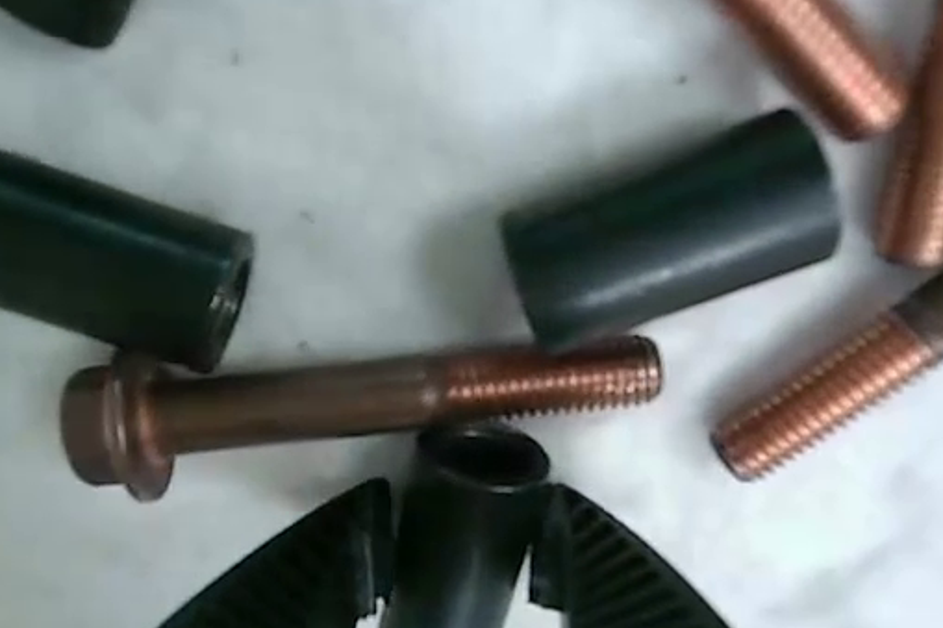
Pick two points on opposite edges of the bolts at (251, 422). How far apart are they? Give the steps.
Real size ≈ 7.0 cm
Edge pixels: (62, 430), (575, 411)
Size in the image = sqrt((575 - 62)^2 + (430 - 411)^2) = 513 px
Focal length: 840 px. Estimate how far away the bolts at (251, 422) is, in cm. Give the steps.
Depth = focal length * real size / size in the image = 840 * 7.0 / 513 = 11.5 cm
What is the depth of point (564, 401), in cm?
11.5
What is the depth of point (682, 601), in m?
0.101
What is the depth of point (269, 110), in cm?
10.5
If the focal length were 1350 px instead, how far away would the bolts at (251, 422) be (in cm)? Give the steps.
Depth = focal length * real size / size in the image = 1350 * 7.0 / 513 = 18.4 cm
